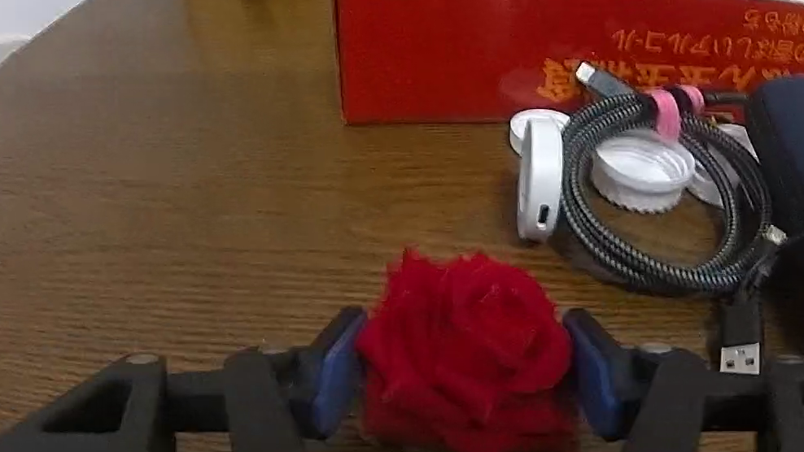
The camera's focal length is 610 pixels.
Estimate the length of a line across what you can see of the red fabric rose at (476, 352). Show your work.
Physical size ≈ 4.4 cm
Edge pixels: (441, 449), (509, 264)
Apparent size = √((509 - 441)² + (449 - 264)²) = 197 px
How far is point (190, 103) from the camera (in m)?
0.284
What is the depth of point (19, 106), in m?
0.279
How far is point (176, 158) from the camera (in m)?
0.243
